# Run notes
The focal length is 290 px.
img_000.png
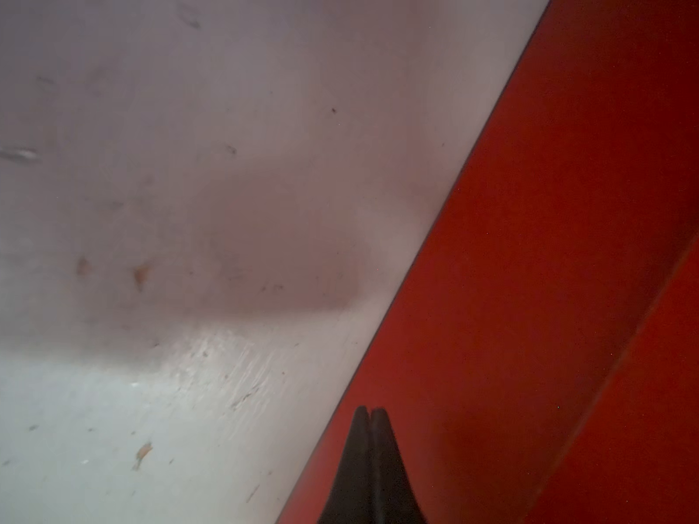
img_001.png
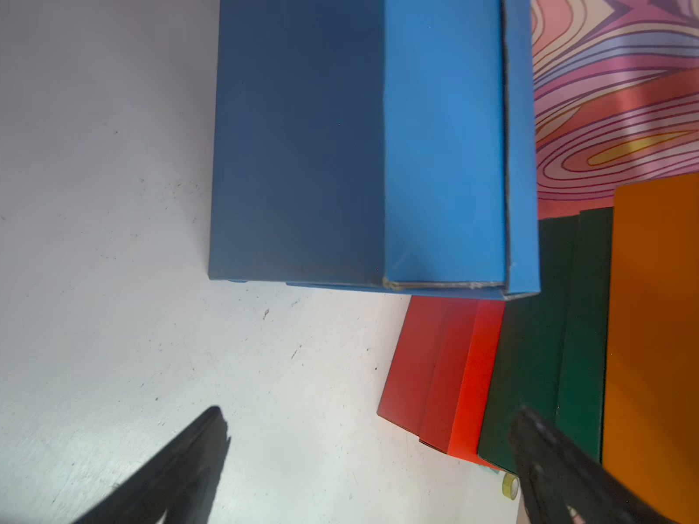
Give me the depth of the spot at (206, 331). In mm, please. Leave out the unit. 286
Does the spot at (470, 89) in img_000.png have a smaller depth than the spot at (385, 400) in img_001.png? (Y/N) Y.
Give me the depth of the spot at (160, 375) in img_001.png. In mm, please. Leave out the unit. 262
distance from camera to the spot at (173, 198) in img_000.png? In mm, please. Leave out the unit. 84
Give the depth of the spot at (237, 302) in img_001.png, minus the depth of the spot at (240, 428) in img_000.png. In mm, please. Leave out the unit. 180
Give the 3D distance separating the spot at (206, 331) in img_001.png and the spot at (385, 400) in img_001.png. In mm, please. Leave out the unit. 253
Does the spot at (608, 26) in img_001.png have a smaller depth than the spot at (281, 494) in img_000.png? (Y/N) N.
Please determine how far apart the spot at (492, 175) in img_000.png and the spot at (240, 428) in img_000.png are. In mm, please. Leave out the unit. 141
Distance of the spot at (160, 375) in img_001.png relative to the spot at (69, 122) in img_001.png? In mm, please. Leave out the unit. 199
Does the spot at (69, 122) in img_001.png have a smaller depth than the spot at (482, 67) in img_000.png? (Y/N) N.
